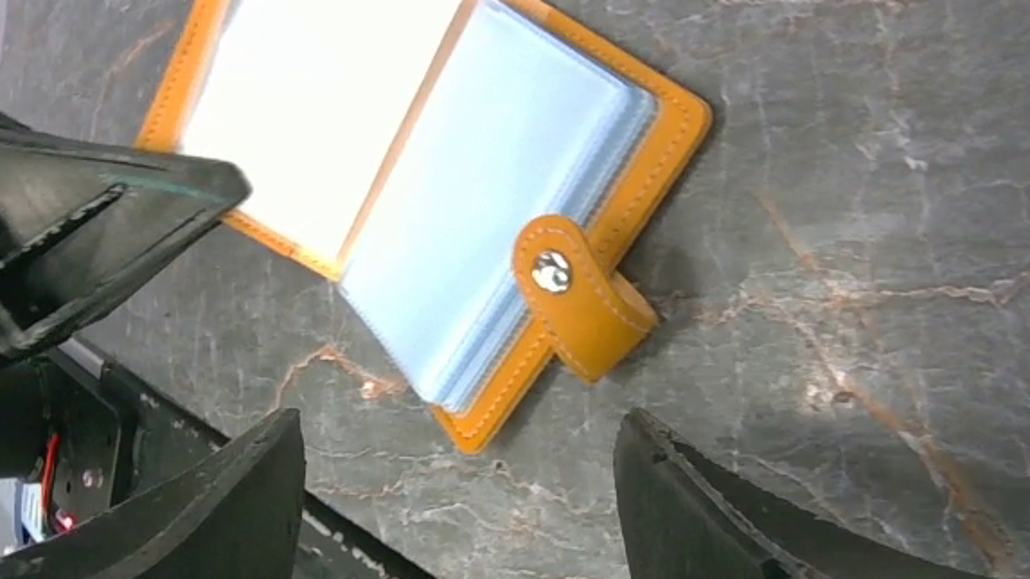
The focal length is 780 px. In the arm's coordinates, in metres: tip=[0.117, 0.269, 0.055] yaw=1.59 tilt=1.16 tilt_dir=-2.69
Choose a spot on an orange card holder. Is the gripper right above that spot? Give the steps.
Orange card holder: pixel (590, 324)
Where the gripper would land: (607, 421)
Offset right in the picture ≈ 0.009 m, ignoring height (the point only appears left of the landing spot because of the viewpoint)
Offset up in the picture ≈ 0.021 m
Picture right, in the arm's axes = (cos(yaw), sin(yaw)) = (cos(1.59), sin(1.59)) = (-0.019, 1.000)
Picture up, in the arm's axes = (-sin(yaw), cos(yaw)) = (-1.000, -0.019)
Move = offset right * picture right + offset up * picture up = 0.009 * (-0.019, 1.000) + 0.021 * (-1.000, -0.019) = (-0.021, 0.009) m
Target = tip + move = (0.117, 0.269) + (-0.021, 0.009) = (0.096, 0.278) m
Distance to move = sqrt((-0.021)^2 + 0.009^2) = 0.023 m
Lined up (within 0.02 m)? 0.023 >= 0.02, so no
